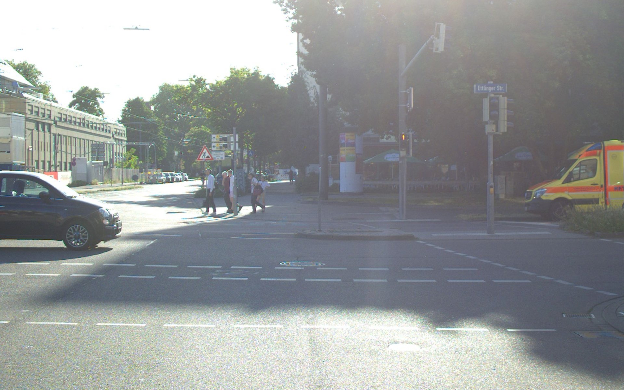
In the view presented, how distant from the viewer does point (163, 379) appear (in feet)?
27.8

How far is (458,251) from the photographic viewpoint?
21.5 m

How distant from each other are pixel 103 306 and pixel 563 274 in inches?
309

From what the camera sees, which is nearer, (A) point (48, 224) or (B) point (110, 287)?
(B) point (110, 287)

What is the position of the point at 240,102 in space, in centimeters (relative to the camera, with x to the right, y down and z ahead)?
(-492, -618, 7841)

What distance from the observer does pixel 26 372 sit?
8.70 metres

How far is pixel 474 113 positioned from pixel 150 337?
35280 millimetres

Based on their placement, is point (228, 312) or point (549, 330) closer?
point (549, 330)

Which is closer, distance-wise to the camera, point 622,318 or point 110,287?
point 622,318

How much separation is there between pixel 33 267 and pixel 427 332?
330 inches

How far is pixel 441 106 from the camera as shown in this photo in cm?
4489

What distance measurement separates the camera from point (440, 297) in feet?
47.3

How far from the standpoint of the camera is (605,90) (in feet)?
145

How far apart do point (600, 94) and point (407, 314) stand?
109 ft

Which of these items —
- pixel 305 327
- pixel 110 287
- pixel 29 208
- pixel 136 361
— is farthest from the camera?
pixel 29 208

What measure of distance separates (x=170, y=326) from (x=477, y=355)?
3264 millimetres

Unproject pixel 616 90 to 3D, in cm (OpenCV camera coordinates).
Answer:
(1187, -386, 4309)

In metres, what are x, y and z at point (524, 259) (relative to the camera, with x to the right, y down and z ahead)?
(3.81, 1.22, 19.81)

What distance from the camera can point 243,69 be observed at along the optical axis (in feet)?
257

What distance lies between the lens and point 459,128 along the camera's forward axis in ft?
165

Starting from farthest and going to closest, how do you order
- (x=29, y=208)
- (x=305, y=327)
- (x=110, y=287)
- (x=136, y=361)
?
(x=29, y=208), (x=110, y=287), (x=305, y=327), (x=136, y=361)

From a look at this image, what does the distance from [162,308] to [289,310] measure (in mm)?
1488

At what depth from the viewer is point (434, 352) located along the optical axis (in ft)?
32.8
